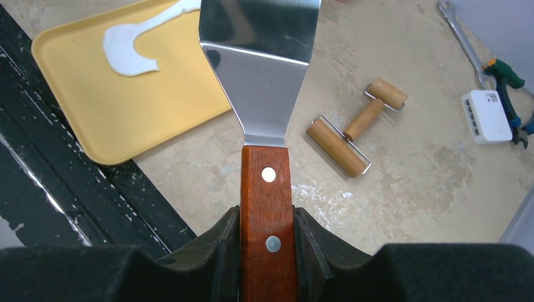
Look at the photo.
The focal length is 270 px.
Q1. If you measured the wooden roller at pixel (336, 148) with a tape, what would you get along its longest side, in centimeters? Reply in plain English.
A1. Lengthwise, the wooden roller at pixel (336, 148) comes in at around 10.4 centimeters.

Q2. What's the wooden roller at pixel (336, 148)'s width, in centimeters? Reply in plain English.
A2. Measured across, the wooden roller at pixel (336, 148) comes to 3.0 centimeters.

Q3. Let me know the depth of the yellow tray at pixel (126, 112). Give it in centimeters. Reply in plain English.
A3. The yellow tray at pixel (126, 112) lies at roughly 38.3 centimeters from the camera.

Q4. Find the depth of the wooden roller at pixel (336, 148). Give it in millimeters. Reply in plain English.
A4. The estimated depth of the wooden roller at pixel (336, 148) from the camera is 414 millimeters.

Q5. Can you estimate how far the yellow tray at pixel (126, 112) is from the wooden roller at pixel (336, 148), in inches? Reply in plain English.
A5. The yellow tray at pixel (126, 112) lies at a distance from the wooden roller at pixel (336, 148) of about 12.1 inches.

